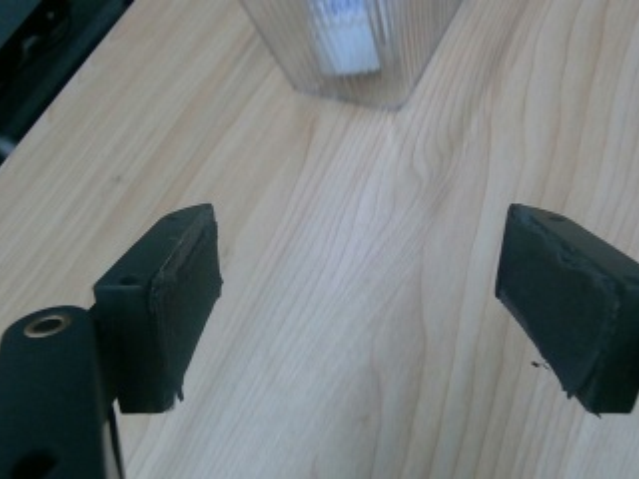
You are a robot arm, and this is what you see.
Measure how far the spot at x=458, y=104 and the box @ x=354, y=50 are from each other. (Unit: centimeters) Return JSON.
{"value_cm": 6.4}
Of the two, the spot at x=362, y=372 and the spot at x=564, y=56, which is closest to the camera? Return JSON.
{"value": "spot at x=362, y=372"}
In this picture, how far from the camera is the box @ x=354, y=50 in centimeters? Return JSON.
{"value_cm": 22.5}
What's the depth of the spot at x=356, y=116 in this frame in centimeters? Return JSON.
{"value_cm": 25.6}
